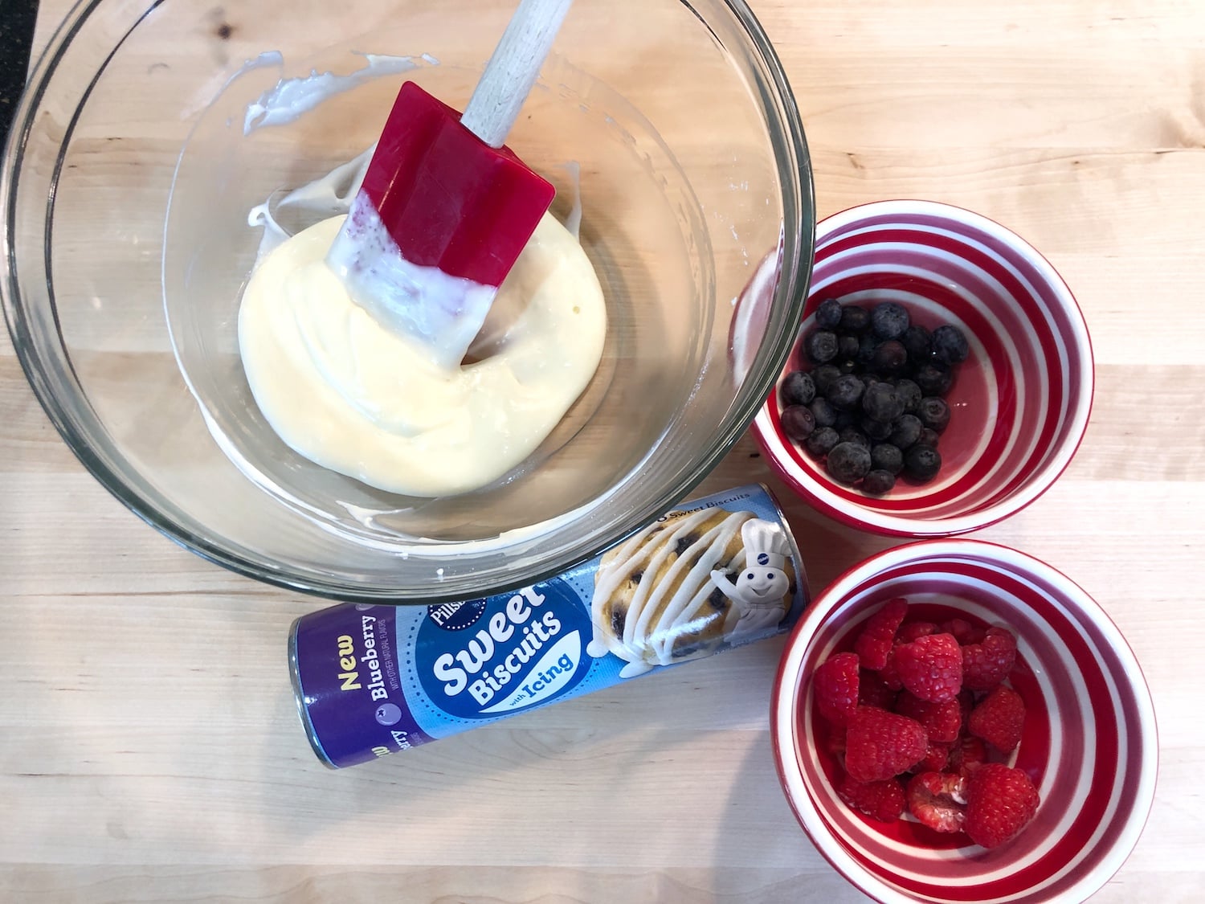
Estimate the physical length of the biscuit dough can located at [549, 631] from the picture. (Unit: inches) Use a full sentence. Judging from the image, the biscuit dough can located at [549, 631] is about 7.3in long.
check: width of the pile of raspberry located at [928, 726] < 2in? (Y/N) N
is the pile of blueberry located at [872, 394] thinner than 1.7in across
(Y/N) N
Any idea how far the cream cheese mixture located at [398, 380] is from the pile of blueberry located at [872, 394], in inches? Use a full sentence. Measured in 3D, the distance from the cream cheese mixture located at [398, 380] to the pile of blueberry located at [872, 394] is 6.6in.
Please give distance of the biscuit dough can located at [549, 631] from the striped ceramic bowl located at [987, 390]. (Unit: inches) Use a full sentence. Measured in 3D, the distance from the biscuit dough can located at [549, 631] to the striped ceramic bowl located at [987, 390] is 7.4in.
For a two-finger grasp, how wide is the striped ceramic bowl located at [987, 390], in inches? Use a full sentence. To grasp the striped ceramic bowl located at [987, 390], the gripper must open about 4.7in.
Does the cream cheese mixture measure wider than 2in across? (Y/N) Y
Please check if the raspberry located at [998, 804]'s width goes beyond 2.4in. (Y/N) N
